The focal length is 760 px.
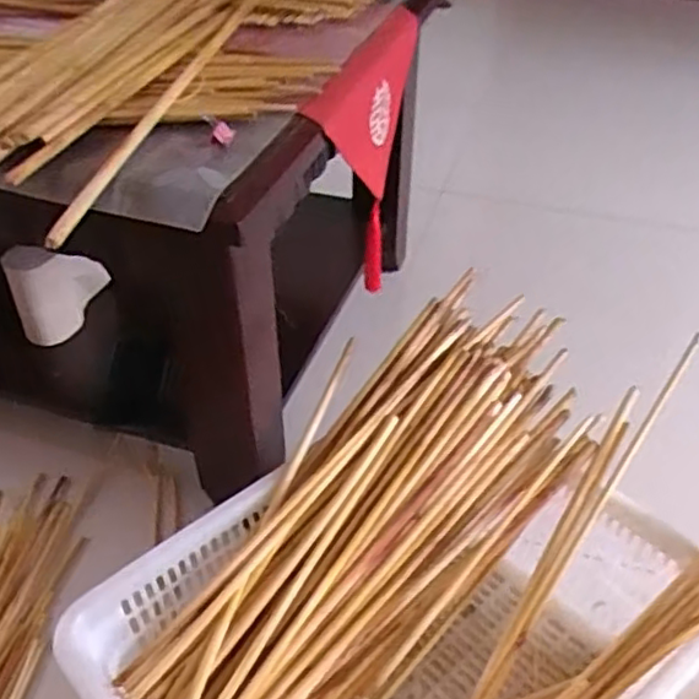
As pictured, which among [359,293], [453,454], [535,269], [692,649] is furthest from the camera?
[535,269]

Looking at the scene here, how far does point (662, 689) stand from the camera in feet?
2.10

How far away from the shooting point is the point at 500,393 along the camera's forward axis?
83.8 centimetres

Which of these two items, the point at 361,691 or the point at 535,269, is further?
the point at 535,269

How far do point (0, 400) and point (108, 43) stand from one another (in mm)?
505

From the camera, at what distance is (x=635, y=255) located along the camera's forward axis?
1.44m

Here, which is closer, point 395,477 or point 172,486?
point 395,477

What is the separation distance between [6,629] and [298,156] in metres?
0.60

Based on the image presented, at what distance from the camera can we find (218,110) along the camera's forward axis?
2.299ft

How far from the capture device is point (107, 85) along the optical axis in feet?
2.30

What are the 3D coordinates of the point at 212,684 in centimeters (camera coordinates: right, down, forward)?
(-12.8, 31.4, 70.9)

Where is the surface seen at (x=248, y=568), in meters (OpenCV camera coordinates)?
(-0.098, 0.213, 0.739)

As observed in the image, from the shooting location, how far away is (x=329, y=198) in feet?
3.98

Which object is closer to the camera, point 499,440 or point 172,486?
point 499,440

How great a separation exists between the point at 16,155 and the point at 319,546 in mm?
453

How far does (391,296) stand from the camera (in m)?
1.28

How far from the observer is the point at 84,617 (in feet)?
2.23

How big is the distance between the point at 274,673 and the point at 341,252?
64.7 centimetres

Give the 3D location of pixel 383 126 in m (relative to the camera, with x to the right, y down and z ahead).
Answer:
(0.038, -0.253, 0.868)

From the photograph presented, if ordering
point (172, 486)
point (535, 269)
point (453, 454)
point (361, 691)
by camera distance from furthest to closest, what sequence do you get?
1. point (535, 269)
2. point (172, 486)
3. point (453, 454)
4. point (361, 691)

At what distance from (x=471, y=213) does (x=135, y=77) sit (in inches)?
34.51

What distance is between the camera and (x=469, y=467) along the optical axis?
2.651 feet

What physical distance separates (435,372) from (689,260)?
0.83 metres
